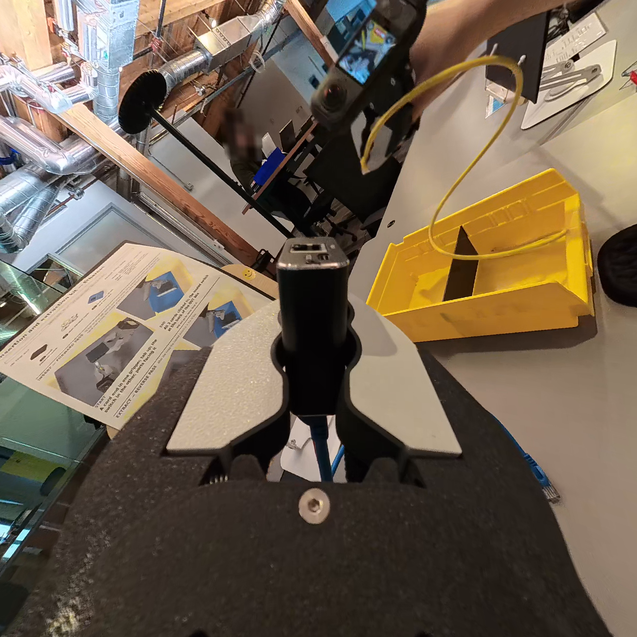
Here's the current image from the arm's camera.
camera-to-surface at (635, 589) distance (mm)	198
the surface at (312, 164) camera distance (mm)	1434
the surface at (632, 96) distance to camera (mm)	473
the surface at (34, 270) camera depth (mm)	3115
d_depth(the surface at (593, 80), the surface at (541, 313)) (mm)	298
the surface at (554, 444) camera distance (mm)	278
